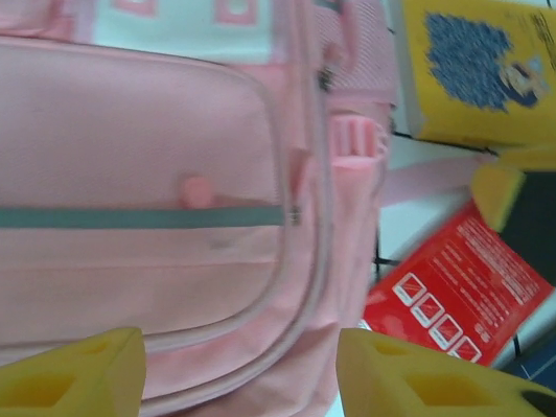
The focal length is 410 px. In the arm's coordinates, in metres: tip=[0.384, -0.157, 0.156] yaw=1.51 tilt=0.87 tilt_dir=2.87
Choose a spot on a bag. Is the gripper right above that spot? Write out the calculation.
Bag: at (145, 125)
Where the gripper would land: (185, 354)
Offset right in the image: about -0.026 m
Offset up in the image: about 0.105 m
Image right, in the arm's axes = (cos(yaw), sin(yaw)) = (cos(1.51), sin(1.51)) = (0.061, 0.998)
Image up, in the arm's axes = (-sin(yaw), cos(yaw)) = (-0.998, 0.061)
Move = offset right * image right + offset up * image up = -0.026 * (0.061, 0.998) + 0.105 * (-0.998, 0.061) = (-0.106, -0.020) m
Target = tip + move = (0.384, -0.157) + (-0.106, -0.020) = (0.278, -0.177) m
Length of the move = sqrt((-0.106)^2 + (-0.020)^2) = 0.108 m
Lined up (within 0.02 m)? 0.108 >= 0.02, so no
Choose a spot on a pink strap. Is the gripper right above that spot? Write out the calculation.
Pink strap: at (433, 178)
Where the gripper would land: (185, 354)
Offset right in the image: about 0.182 m
Offset up in the image: about 0.124 m
Image right, in the arm's axes = (cos(yaw), sin(yaw)) = (cos(1.51), sin(1.51)) = (0.061, 0.998)
Image up, in the arm's axes = (-sin(yaw), cos(yaw)) = (-0.998, 0.061)
Move = offset right * image right + offset up * image up = 0.182 * (0.061, 0.998) + 0.124 * (-0.998, 0.061) = (-0.113, 0.189) m
Target = tip + move = (0.384, -0.157) + (-0.113, 0.189) = (0.271, 0.032) m
Length of the move = sqrt((-0.113)^2 + 0.189^2) = 0.220 m
Lined up (within 0.02 m)? 0.220 >= 0.02, so no
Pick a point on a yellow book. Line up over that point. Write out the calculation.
Yellow book: at (484, 63)
Where the gripper would land: (185, 354)
Offset right in the image: about 0.237 m
Offset up in the image: about 0.226 m
Image right, in the arm's axes = (cos(yaw), sin(yaw)) = (cos(1.51), sin(1.51)) = (0.061, 0.998)
Image up, in the arm's axes = (-sin(yaw), cos(yaw)) = (-0.998, 0.061)
Move = offset right * image right + offset up * image up = 0.237 * (0.061, 0.998) + 0.226 * (-0.998, 0.061) = (-0.211, 0.250) m
Target = tip + move = (0.384, -0.157) + (-0.211, 0.250) = (0.173, 0.093) m
Length of the move = sqrt((-0.211)^2 + 0.250^2) = 0.327 m
Already lined up (within 0.02 m)? 0.327 >= 0.02, so no
